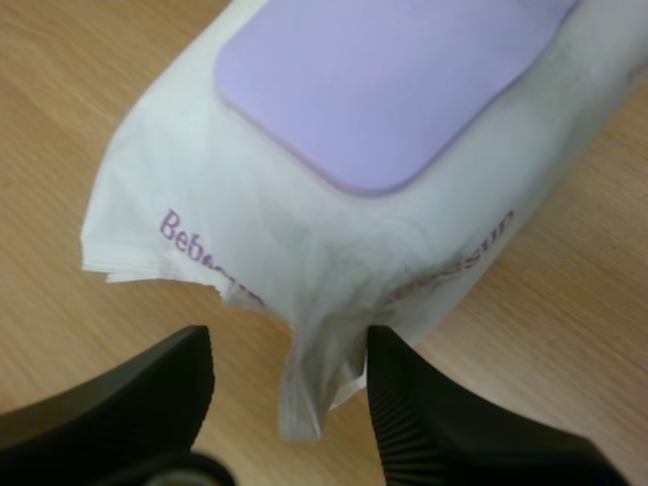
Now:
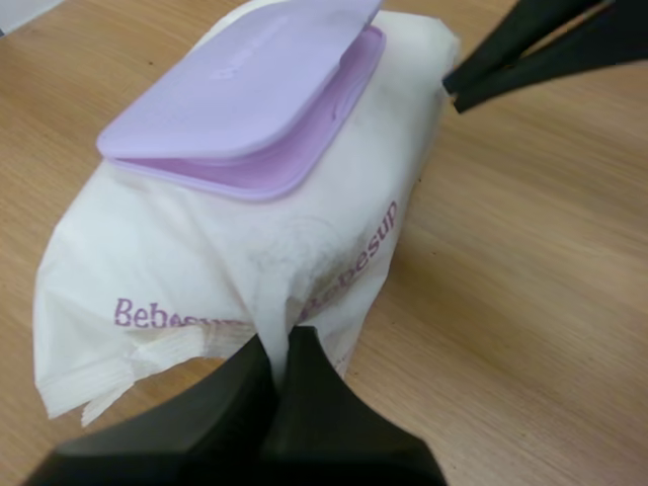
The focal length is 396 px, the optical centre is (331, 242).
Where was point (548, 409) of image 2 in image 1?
out of view
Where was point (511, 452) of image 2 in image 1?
[602, 352]
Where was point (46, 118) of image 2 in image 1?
out of view
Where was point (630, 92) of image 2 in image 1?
out of view
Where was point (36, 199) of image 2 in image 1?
[124, 62]
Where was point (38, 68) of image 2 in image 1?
out of view
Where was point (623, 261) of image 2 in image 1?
out of view
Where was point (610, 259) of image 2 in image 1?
out of view
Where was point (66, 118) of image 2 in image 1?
out of view
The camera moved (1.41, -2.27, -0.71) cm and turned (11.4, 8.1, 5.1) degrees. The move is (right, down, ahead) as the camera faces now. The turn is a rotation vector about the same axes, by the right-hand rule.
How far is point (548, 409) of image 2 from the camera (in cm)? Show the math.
In image 1: out of view, so can't triangulate
Estimated depth ≈ 17.3 cm
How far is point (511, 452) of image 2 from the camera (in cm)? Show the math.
In image 1: (602, 352)
Lens distortion: small
Corrected for the turn = (602, 352) rotated by (-11.4, -8.1, -5.1) degrees = (553, 407)
Shift in y = 407 - 452 = -45 px
Pixels from centre = 407 - 242 = 165 px
Depth = (focal length · move down - pixels from centre · move ahead) / shift = (396 · (-2.27) - 165 · (-0.71)) / (-45) = (-898.92 - (-117.15)) / (-45) = -781.77 / (-45) = 17.4 cm
